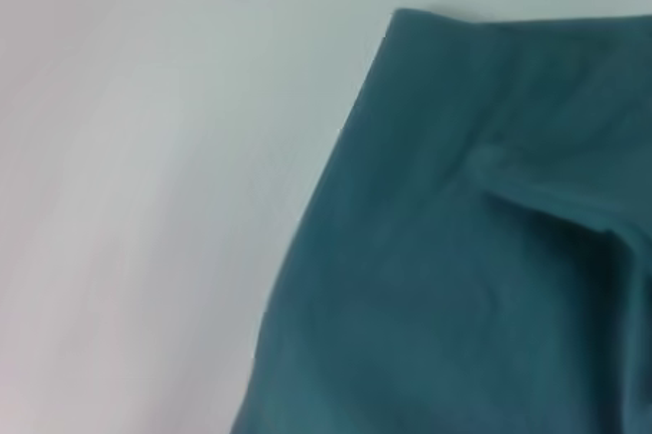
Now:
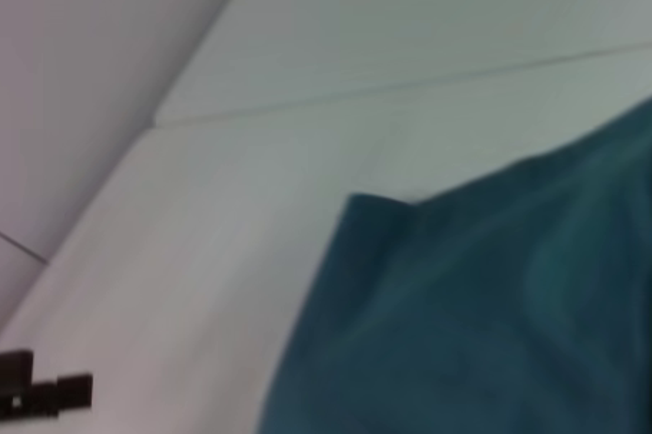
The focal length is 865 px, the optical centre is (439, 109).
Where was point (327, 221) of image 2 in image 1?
[308, 128]
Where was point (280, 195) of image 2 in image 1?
[222, 80]
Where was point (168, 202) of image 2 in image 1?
[44, 71]
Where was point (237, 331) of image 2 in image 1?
[198, 278]
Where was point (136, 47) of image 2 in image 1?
out of view
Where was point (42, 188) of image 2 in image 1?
out of view
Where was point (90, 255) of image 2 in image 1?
out of view
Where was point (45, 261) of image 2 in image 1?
out of view
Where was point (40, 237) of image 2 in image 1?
out of view
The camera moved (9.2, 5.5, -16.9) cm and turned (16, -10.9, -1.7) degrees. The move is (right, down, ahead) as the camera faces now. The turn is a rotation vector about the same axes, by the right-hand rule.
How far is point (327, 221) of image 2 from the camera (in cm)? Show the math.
Same point in image 1: (308, 128)
Lens distortion: small
With the camera's turn undone = (308, 128) rotated by (-16, 10.9, 1.7) degrees = (468, 375)
Disparity in y = 375 - 221 = 154 px
Pixels from centre = 375 - 109 = 266 px
Depth = (focal length * move down - pixels from centre * move ahead) / disparity = (865 * 5.5 - 266 * (-16.9)) / 154 = (4757.5 - (-4495.4)) / 154 = 9252.9 / 154 = 60.1 cm
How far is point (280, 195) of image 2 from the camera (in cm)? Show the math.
Same point in image 1: (222, 80)
Lens distortion: small
With the camera's turn undone = (222, 80) rotated by (-16, 10.9, 1.7) degrees = (385, 320)
Disparity in y = 320 - 195 = 125 px
Pixels from centre = 320 - 109 = 211 px
Depth = (focal length * move down - pixels from centre * move ahead) / disparity = (865 * 5.5 - 211 * (-16.9)) / 125 = (4757.5 - (-3565.9)) / 125 = 8323.4 / 125 = 66.6 cm
